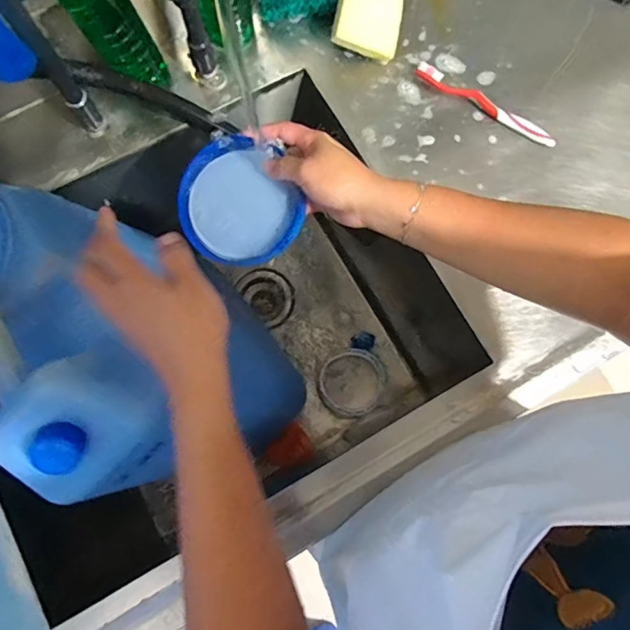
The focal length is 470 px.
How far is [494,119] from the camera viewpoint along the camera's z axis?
22.43 inches

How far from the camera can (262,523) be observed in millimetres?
338

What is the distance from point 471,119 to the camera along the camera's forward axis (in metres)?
0.571

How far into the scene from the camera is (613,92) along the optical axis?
59.0cm

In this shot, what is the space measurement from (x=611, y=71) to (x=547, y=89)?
92mm

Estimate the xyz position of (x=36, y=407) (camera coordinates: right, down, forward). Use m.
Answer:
(-0.226, 0.076, 0.384)

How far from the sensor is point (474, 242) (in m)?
0.382

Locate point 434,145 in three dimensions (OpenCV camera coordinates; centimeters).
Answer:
(14.2, -20.3, 56.5)

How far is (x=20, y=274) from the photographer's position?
444 mm

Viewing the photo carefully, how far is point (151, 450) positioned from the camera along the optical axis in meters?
0.433

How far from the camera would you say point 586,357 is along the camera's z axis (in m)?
0.511

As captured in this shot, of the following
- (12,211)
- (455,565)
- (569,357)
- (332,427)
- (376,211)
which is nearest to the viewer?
(455,565)

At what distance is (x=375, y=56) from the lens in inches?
22.68

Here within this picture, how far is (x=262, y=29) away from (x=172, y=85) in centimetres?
14.1

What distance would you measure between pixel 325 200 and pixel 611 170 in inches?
15.17

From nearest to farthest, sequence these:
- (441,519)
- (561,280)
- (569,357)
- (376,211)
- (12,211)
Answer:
(441,519) → (561,280) → (376,211) → (12,211) → (569,357)

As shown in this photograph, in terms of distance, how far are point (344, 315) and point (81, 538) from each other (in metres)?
0.537

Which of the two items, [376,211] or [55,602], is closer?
[376,211]

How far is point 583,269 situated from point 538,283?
34mm

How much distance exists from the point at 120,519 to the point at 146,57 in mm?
529

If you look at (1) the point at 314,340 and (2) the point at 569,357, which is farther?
(1) the point at 314,340

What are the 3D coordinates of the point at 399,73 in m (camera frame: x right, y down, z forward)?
(0.105, -0.300, 0.588)

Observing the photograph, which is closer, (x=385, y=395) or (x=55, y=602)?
(x=55, y=602)
